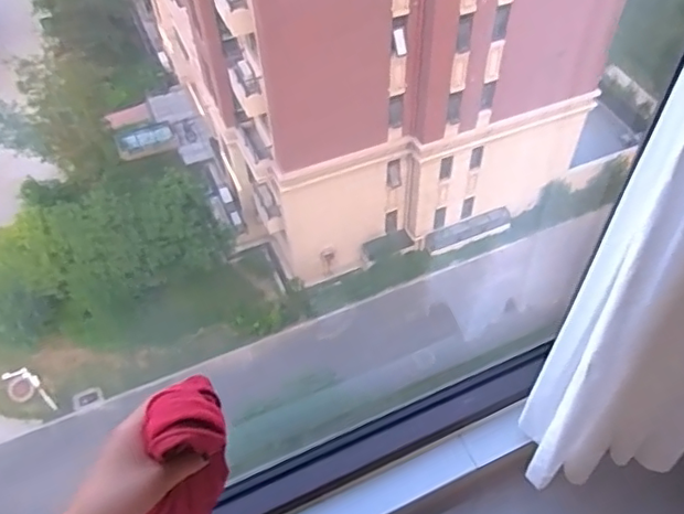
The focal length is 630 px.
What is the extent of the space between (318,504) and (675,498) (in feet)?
2.76

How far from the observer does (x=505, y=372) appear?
1516 millimetres

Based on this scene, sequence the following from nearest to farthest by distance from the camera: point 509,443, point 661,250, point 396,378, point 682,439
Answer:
1. point 661,250
2. point 682,439
3. point 509,443
4. point 396,378

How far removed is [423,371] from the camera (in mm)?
1607

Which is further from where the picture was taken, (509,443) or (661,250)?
(509,443)

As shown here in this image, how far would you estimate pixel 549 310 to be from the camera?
1538 mm

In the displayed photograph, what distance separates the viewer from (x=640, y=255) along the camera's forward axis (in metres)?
0.80

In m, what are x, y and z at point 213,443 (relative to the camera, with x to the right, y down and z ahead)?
(-0.100, 0.147, 0.505)

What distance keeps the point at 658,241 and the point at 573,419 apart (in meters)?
0.47

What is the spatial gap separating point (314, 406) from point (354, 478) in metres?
0.25

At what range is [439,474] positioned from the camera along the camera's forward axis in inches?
55.27

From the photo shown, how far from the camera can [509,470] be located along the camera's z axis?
154.4 cm

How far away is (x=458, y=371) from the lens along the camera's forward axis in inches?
61.21

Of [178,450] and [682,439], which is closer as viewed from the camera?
[178,450]

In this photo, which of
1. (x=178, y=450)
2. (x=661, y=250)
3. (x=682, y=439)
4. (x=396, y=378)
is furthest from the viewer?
(x=396, y=378)

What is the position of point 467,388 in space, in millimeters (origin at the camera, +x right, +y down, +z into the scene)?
(304, 319, 1509)

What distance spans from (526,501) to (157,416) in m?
1.28

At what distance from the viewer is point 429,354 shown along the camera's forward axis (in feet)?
5.37

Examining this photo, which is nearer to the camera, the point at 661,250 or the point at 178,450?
the point at 178,450

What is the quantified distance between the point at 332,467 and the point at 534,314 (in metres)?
0.62

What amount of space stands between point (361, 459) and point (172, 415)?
972 mm

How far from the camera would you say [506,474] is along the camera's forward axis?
1552 mm

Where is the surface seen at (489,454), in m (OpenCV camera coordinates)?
(0.336, 0.450, 1.416)
